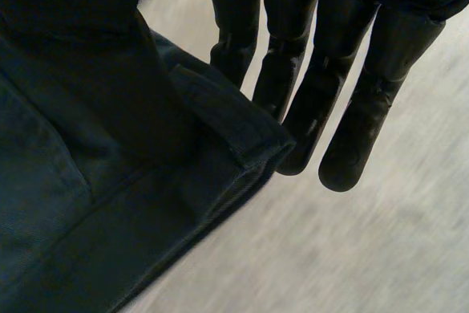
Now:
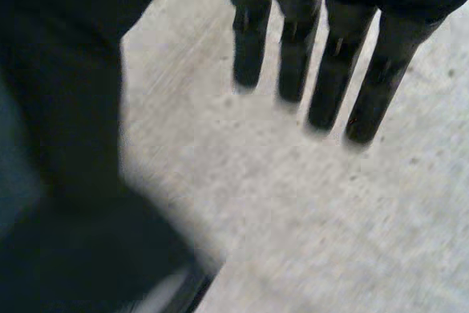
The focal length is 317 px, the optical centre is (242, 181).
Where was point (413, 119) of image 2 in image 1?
[422, 266]
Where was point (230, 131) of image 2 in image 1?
[260, 267]
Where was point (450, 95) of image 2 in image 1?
[457, 246]
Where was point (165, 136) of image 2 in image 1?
[208, 268]
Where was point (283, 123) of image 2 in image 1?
[305, 263]
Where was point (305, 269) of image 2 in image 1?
out of view
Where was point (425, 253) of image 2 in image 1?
out of view
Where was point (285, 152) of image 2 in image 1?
[306, 289]
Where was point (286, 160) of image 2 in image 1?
[307, 296]
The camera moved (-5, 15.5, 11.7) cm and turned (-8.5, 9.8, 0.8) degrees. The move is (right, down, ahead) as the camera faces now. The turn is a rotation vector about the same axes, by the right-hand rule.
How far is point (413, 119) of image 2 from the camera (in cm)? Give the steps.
Same point in image 1: (422, 266)
Lens distortion: small
Corrected for the turn = (422, 266) rotated by (8.5, -9.8, -0.8) degrees = (353, 211)
Shift in y = 211 - 119 = 92 px
Pixels from centre = 211 - 181 = 30 px
Depth = (focal length · move down - pixels from centre · move ahead) / shift = (317 · 15.5 - 30 · 11.7) / 92 = (4913.5 - 351) / 92 = 4562.5 / 92 = 49.6 cm
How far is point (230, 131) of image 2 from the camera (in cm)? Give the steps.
Same point in image 1: (260, 267)
Lens distortion: small
Corrected for the turn = (260, 267) rotated by (8.5, -9.8, -0.8) degrees = (207, 218)
Shift in y = 218 - 131 = 87 px
Pixels from centre = 218 - 181 = 37 px
Depth = (focal length · move down - pixels from centre · move ahead) / shift = (317 · 15.5 - 37 · 11.7) / 87 = (4913.5 - 432.9) / 87 = 4480.6 / 87 = 51.5 cm
